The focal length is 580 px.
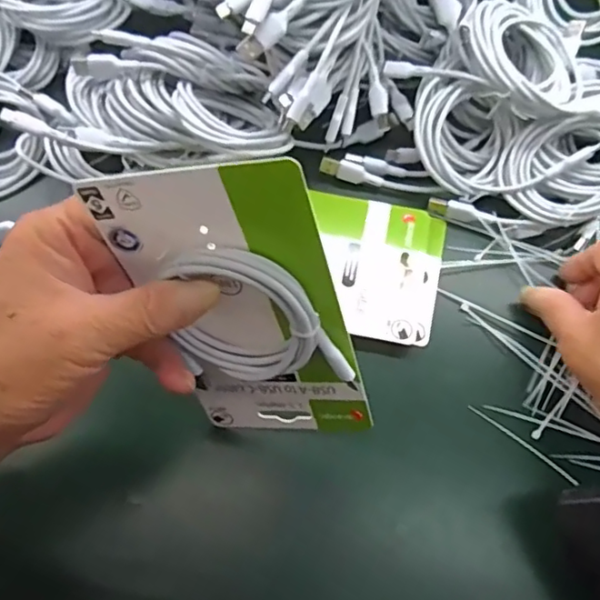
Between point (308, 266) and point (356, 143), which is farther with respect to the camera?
point (356, 143)

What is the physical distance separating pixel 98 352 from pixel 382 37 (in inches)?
12.22

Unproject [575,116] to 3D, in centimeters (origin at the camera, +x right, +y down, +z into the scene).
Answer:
(18.9, -12.6, 40.1)

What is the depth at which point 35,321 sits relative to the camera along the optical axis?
0.757 ft

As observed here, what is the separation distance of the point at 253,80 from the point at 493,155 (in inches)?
7.13

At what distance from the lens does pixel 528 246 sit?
16.30 inches

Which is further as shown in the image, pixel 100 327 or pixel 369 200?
pixel 369 200

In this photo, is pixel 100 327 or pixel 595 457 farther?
pixel 595 457

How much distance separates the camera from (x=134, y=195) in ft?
0.789

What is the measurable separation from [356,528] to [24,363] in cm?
24.1

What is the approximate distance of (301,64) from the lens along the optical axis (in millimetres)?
368

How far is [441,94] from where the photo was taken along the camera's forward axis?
402 millimetres

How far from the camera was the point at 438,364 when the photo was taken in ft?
1.284

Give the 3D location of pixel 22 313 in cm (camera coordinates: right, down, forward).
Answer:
(-11.1, 0.5, 23.3)

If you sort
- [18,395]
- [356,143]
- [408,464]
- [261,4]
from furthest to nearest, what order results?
[356,143] → [408,464] → [261,4] → [18,395]

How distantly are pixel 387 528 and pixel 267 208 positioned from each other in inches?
9.55

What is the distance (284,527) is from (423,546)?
89 mm

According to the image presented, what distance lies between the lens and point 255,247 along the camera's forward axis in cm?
24.9

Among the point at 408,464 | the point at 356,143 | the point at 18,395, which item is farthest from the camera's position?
the point at 356,143

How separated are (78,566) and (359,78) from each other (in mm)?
351

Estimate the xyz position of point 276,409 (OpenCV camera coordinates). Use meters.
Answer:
(-0.013, 0.063, 0.337)

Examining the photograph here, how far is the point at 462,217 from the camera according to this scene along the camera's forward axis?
41.7cm

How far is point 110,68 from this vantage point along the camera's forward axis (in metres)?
0.393
